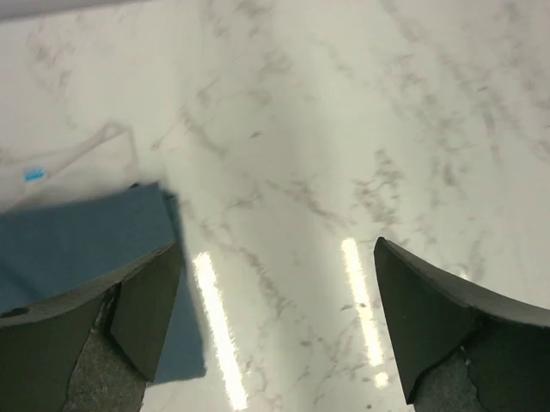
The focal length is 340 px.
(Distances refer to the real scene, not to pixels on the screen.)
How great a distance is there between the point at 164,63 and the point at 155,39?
2.7 centimetres

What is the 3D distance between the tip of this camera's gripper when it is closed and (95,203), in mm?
244

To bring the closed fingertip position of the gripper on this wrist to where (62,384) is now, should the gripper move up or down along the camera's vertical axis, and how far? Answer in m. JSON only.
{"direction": "down", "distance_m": 0.018}

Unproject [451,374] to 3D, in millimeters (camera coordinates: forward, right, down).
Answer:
(83, 43, 42)

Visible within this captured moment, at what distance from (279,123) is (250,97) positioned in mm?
44

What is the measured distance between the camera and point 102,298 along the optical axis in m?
0.09

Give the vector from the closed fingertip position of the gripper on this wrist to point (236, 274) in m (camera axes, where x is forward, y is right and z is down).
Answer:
(0.230, -0.047, 0.057)

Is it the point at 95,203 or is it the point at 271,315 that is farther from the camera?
the point at 271,315

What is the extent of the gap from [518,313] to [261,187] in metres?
0.32

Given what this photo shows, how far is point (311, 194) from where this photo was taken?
1.286 feet

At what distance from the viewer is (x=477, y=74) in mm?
423

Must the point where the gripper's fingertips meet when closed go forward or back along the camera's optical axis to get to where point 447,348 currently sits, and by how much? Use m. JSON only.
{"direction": "back", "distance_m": 0.065}

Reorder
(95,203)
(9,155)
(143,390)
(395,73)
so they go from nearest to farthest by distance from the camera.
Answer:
(143,390) < (95,203) < (9,155) < (395,73)

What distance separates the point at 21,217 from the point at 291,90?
30.0 cm

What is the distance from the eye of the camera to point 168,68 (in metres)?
0.37

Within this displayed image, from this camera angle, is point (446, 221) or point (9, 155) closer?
point (9, 155)

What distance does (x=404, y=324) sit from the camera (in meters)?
0.11

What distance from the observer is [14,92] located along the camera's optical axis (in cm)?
34.8

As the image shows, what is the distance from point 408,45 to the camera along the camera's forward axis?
1.345ft

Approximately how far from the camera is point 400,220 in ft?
1.34

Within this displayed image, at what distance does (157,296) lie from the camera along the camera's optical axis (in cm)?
12.0

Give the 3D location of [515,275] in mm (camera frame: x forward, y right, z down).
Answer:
(429, 303, 87)

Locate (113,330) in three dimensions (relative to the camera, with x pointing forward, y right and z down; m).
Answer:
(0.089, -0.045, 0.033)

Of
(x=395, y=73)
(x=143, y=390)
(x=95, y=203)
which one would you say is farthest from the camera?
(x=395, y=73)

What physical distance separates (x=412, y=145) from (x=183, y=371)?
0.36m

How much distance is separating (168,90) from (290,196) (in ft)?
0.59
